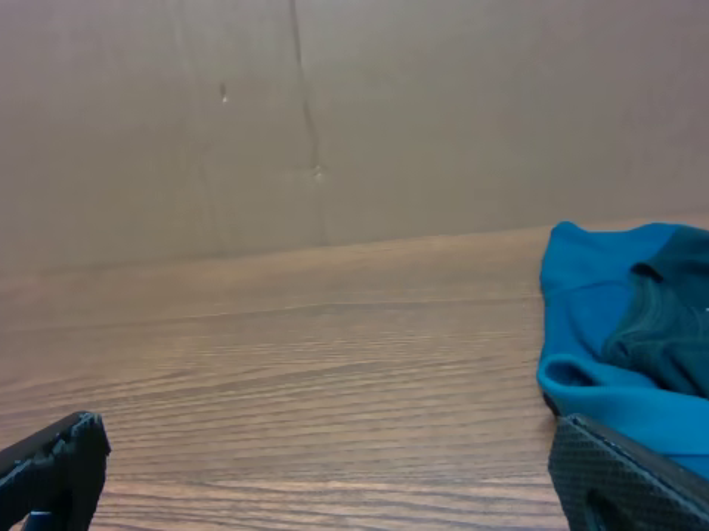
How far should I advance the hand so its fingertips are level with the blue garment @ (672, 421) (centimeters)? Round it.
12 cm
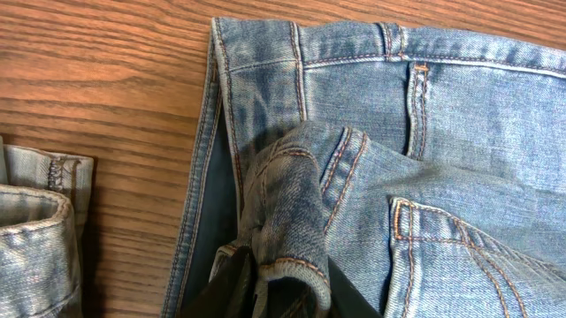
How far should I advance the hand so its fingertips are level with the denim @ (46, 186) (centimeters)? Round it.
5 cm
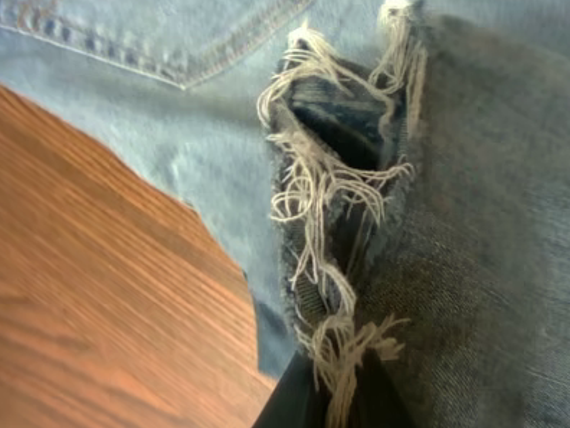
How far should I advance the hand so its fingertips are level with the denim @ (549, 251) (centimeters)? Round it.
6 cm
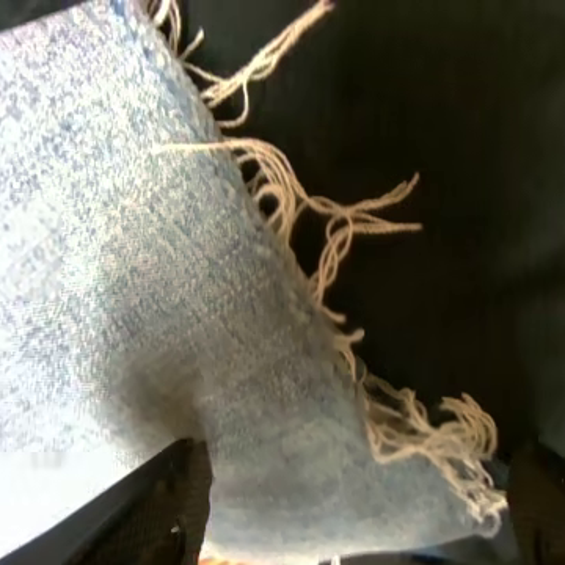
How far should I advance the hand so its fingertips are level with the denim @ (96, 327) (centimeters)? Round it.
1 cm
